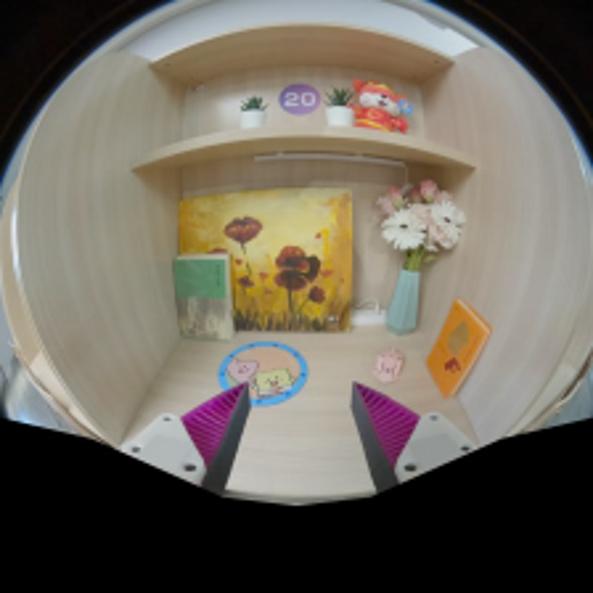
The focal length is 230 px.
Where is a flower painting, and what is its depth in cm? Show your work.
Location: (289, 250)
Endpoints: (264, 191), (264, 329)
Apparent size = 329 - 191 = 138 px
Physical size ≈ 38.5 cm
Depth = focal length × physical size / apparent size = 230 × 38.5 / 138 = 64.2 cm
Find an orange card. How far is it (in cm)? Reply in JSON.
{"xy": [464, 337], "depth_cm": 38.0}
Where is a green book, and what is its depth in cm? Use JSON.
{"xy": [202, 281], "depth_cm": 59.8}
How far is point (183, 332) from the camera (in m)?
0.639
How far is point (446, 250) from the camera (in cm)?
50.0
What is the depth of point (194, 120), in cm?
48.8
